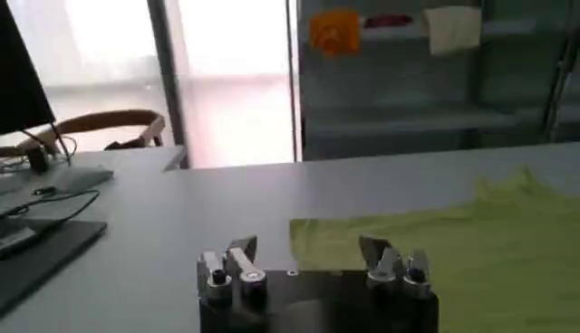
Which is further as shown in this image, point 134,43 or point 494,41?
point 134,43

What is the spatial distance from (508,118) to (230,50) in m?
1.381

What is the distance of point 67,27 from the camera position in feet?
5.276

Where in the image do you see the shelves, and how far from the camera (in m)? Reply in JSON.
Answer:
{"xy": [399, 118], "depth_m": 1.308}

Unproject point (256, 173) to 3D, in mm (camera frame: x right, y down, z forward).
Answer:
(-73, 6, 642)

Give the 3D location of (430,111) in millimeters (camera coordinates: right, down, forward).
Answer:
(645, -272, 1382)

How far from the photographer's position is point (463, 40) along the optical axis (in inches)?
44.05

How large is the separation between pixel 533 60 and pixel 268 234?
1.748 metres

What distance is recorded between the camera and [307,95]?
1.528 metres

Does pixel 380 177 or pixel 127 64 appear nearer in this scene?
pixel 380 177

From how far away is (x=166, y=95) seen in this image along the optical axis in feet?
5.644

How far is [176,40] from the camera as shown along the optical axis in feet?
5.345

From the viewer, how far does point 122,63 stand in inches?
66.29

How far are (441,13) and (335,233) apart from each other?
1069 mm

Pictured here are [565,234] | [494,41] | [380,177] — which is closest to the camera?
[565,234]

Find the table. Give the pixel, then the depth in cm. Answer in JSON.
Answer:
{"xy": [182, 208], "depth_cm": 51.2}

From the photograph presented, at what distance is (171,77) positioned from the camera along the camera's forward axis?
1.684 meters

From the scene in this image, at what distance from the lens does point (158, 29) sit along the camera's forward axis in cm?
160.0

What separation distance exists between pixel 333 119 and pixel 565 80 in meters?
0.863
